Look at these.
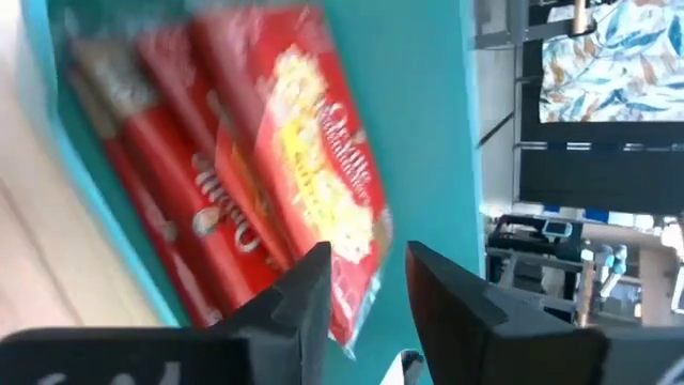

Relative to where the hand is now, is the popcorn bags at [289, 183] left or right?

left

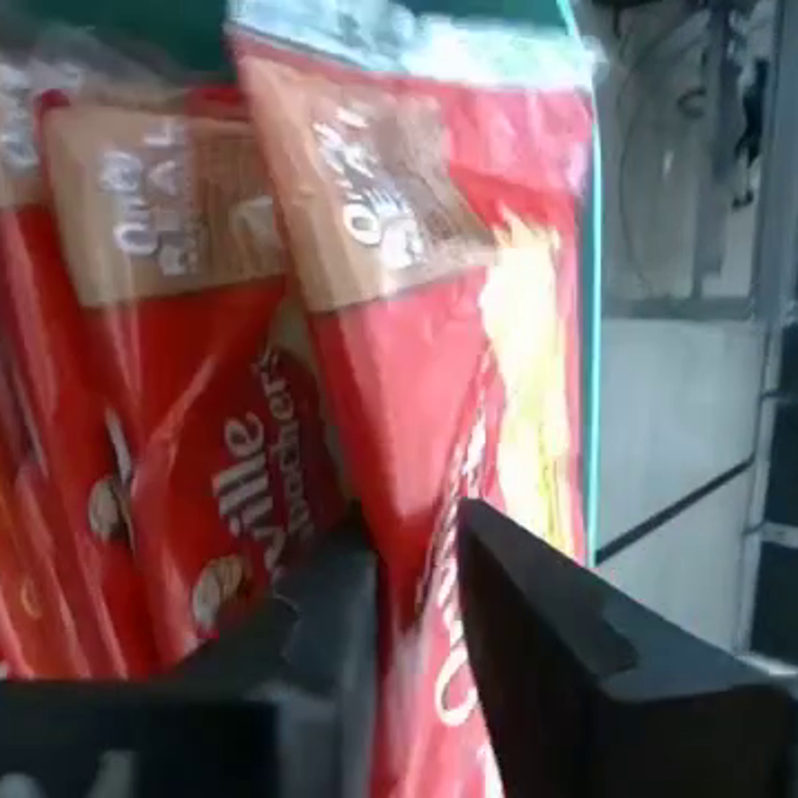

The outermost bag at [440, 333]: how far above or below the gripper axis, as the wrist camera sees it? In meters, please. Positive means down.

-0.031

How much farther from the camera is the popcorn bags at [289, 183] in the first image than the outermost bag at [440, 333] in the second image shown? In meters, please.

0.061

